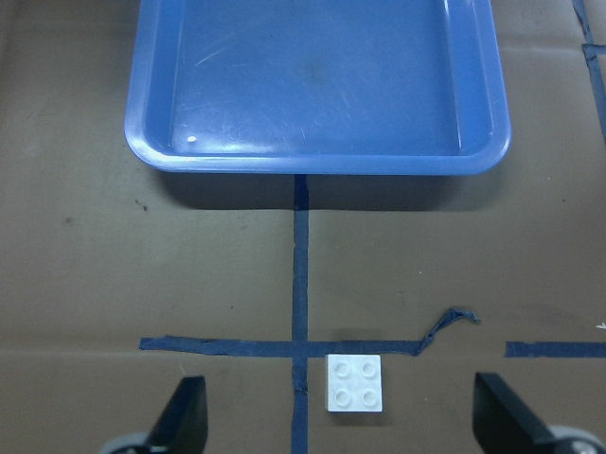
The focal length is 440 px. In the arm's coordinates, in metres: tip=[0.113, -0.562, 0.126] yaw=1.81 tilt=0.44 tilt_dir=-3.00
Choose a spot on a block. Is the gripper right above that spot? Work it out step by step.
Block: pixel (352, 374)
Going straight down, the gripper lands at: (317, 386)
Gap right in the image ≈ 0.020 m
Gap up in the image ≈ 0.006 m
Image right, in the arm's axes = (cos(yaw), sin(yaw)) = (cos(1.81), sin(1.81)) = (-0.237, 0.972)
Image up, in the arm's axes = (-sin(yaw), cos(yaw)) = (-0.972, -0.237)
Move = gap right × image right + gap up × image up = 0.020 × (-0.237, 0.972) + 0.006 × (-0.972, -0.237) = (-0.011, 0.018) m
Goal = tip + move = (0.113, -0.562) + (-0.011, 0.018) = (0.102, -0.544) m
Length of the move = √((-0.011)² + 0.018²) = 0.021 m
Lined up (within 0.02 m)? 0.021 ≥ 0.02, so no
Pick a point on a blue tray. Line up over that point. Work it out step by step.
Blue tray: pixel (366, 87)
Going straight down, the gripper lands at: (317, 386)
Gap right in the image ≈ 0.044 m
Gap up in the image ≈ 0.221 m
Image right, in the arm's axes = (cos(yaw), sin(yaw)) = (cos(1.81), sin(1.81)) = (-0.237, 0.972)
Image up, in the arm's axes = (-sin(yaw), cos(yaw)) = (-0.972, -0.237)
Move = gap right × image right + gap up × image up = 0.044 × (-0.237, 0.972) + 0.221 × (-0.972, -0.237) = (-0.225, -0.010) m
Goal = tip + move = (0.113, -0.562) + (-0.225, -0.010) = (-0.112, -0.572) m
Length of the move = √((-0.225)² + (-0.010)²) = 0.225 m
Lined up to begin with (within 0.02 m)? 0.225 ≥ 0.02, so no
